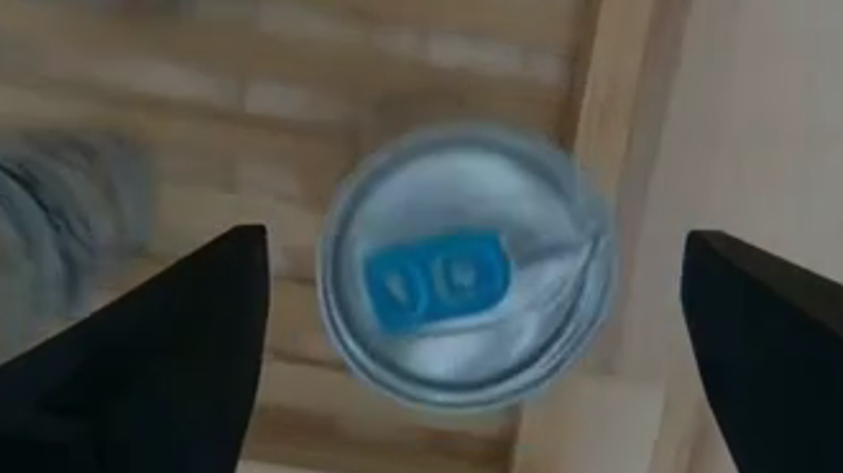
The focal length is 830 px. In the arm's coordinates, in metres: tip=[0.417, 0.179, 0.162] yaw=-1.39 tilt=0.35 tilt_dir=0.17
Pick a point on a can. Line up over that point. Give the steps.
Can: pixel (471, 226)
Spot straight below the gripper: (482, 242)
Offset right in the picture ≈ -0.002 m
Offset up in the picture ≈ 0.002 m
Picture right, in the arm's axes = (cos(yaw), sin(yaw)) = (cos(-1.39), sin(-1.39)) = (0.180, -0.984)
Picture up, in the arm's axes = (-sin(yaw), cos(yaw)) = (0.984, 0.180)
Move = offset right × picture right + offset up × picture up = -0.002 × (0.180, -0.984) + 0.002 × (0.984, 0.180) = (0.002, 0.002) m
Goal = tip + move = (0.417, 0.179) + (0.002, 0.002) = (0.419, 0.181) m
Distance to move = √(0.002² + 0.002²) = 0.003 m
Already lined up (within 0.02 m)? 0.003 < 0.02, so yes
